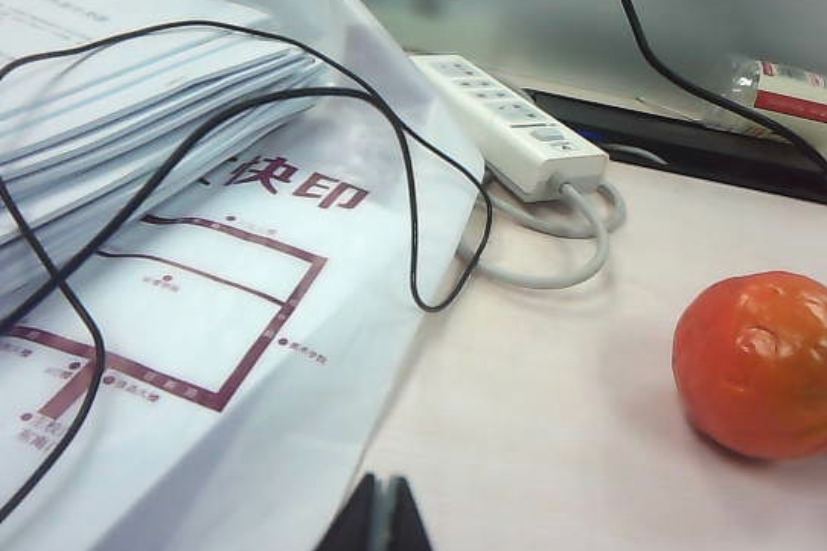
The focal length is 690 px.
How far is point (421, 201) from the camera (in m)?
0.38
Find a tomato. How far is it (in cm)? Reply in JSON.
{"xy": [771, 352], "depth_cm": 26.7}
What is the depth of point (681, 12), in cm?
62.0
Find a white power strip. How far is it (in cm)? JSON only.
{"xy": [535, 154], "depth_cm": 42.5}
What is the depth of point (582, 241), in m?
0.43
